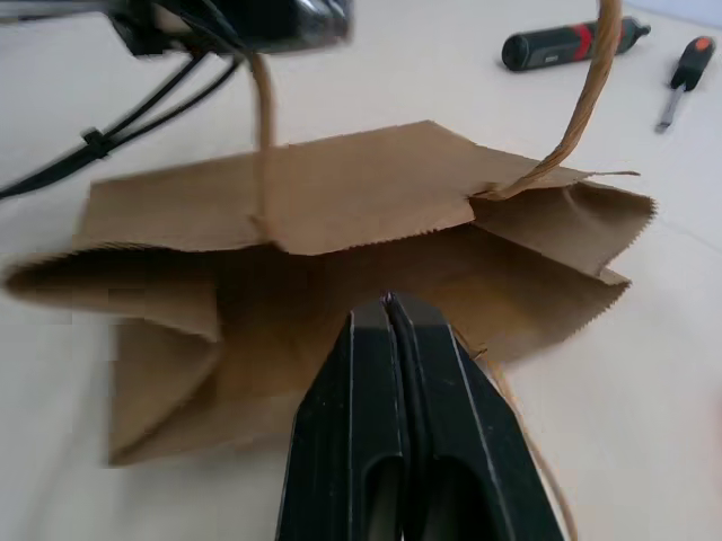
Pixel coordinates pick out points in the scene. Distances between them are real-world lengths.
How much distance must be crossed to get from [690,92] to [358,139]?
313mm

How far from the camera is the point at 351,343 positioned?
0.07 meters

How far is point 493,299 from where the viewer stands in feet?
0.64

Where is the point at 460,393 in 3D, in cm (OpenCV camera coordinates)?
(1.5, 1.7, 6.2)

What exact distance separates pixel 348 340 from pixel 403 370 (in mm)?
11

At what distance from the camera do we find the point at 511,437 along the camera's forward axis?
0.196 feet

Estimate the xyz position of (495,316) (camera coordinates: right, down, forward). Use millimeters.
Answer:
(60, 20, 191)

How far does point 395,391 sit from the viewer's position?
0.06 m

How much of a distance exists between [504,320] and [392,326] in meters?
0.13

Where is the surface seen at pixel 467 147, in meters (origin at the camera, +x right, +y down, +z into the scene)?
(0.057, -0.062, 0.224)

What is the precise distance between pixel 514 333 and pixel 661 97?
0.30m

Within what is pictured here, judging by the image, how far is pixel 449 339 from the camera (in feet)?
0.24

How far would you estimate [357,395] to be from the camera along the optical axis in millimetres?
60

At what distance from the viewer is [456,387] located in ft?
0.21

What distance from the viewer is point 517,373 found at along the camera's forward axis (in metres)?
0.18

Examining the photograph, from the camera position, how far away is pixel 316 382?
0.237 ft
